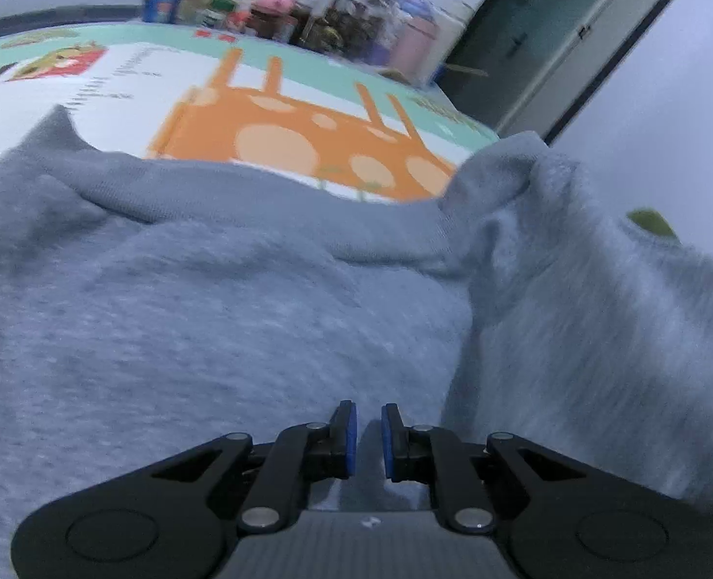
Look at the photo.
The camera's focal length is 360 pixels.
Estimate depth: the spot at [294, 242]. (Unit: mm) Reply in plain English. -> It's 199 mm away.
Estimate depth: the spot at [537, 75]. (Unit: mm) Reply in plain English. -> It's 1532 mm away.
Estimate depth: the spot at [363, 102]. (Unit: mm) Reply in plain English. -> It's 498 mm away.
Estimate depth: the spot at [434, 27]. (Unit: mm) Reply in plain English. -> It's 601 mm away.
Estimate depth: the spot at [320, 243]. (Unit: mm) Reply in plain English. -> It's 213 mm away.
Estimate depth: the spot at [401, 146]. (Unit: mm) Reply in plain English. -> It's 420 mm away.
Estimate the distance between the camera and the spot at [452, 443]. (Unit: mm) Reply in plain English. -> Maybe 89 mm.
